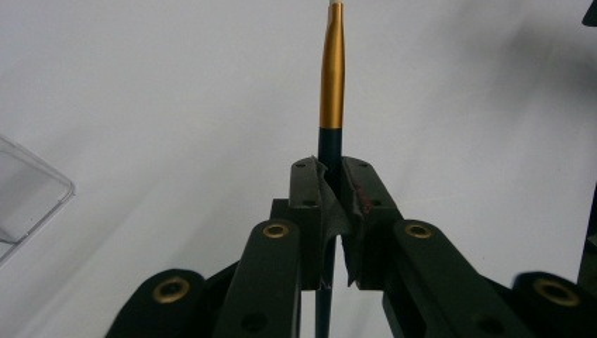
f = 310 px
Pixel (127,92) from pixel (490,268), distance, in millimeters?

around 285 mm

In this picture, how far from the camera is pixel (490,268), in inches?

around 8.1 in

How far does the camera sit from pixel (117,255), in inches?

around 7.1 in

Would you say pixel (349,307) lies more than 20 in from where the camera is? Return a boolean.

false

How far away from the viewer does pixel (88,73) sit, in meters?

around 0.226 m

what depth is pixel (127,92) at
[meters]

around 0.224 m

